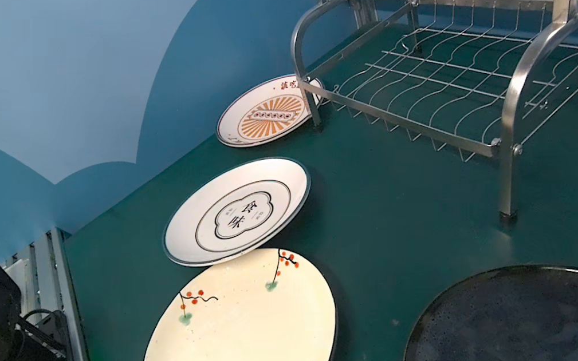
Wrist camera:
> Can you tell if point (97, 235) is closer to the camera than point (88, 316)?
Nope
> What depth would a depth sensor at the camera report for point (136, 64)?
66.9cm
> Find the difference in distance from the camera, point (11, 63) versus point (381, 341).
25.8cm
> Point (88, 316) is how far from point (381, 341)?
37.3cm
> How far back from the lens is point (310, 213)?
47.6cm
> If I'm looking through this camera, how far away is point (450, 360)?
28.1cm
